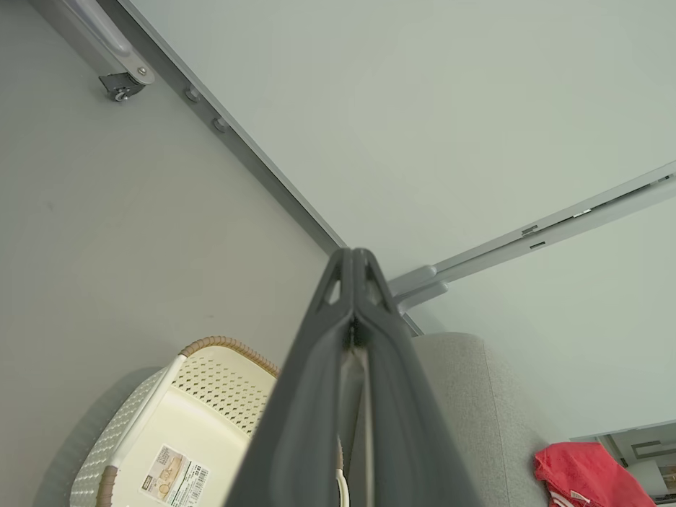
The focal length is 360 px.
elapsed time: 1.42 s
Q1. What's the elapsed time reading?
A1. 1.42 s

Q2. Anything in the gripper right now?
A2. No, nothing is visibly held between the fingers.

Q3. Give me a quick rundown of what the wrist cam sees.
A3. Dark gripper fingers point into the middle of the frame, with a cream perforated basket at the lower left and a grey fabric-covered object to the right of the fingers. A bright red fabric item sits at the lower right. Behind them are pale panels with metal rails and a plain grey surface.

Q4. depth check: the basket at 196,381 beyond the point at 493,411? Write 1 for yes and 0 for no.
A4. 0

